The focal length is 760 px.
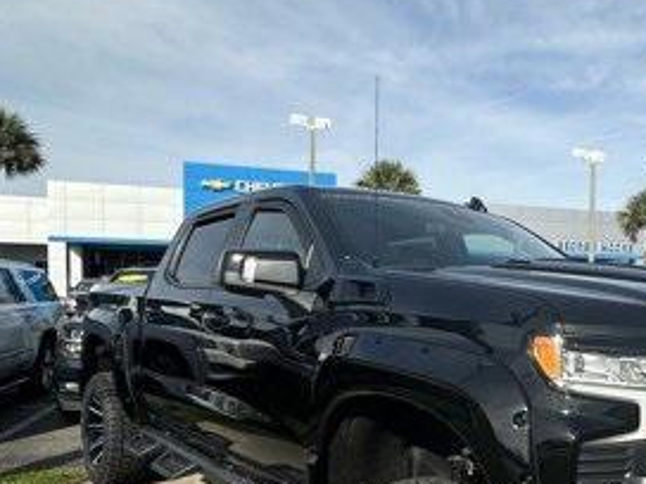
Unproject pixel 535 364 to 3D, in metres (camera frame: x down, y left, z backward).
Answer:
(0.35, -0.60, -2.08)

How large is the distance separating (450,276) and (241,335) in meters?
1.26

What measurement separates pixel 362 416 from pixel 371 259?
0.69m

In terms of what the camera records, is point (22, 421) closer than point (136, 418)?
No

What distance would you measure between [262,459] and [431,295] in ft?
4.57

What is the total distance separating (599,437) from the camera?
1.94 metres

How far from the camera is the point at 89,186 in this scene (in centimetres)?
3943

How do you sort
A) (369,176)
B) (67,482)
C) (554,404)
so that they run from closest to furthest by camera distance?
1. (554,404)
2. (67,482)
3. (369,176)

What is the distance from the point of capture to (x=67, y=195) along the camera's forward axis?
1534 inches

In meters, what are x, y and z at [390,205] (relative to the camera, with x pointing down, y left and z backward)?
(-0.17, -0.34, -3.70)

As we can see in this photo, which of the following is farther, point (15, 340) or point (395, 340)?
point (15, 340)

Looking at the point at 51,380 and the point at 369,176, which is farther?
the point at 369,176

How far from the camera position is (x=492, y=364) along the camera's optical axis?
85.1 inches

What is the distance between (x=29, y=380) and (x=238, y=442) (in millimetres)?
8124

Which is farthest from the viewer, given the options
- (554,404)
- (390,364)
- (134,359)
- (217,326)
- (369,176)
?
(369,176)

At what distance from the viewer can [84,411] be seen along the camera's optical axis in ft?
19.8

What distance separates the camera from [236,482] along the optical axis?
12.1 ft

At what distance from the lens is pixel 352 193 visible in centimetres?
370

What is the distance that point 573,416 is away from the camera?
6.43 ft

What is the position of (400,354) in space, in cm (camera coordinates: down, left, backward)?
(37, -26, -248)

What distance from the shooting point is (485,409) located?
2107 millimetres

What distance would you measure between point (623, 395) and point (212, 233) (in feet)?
9.96

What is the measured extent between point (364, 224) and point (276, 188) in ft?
1.87
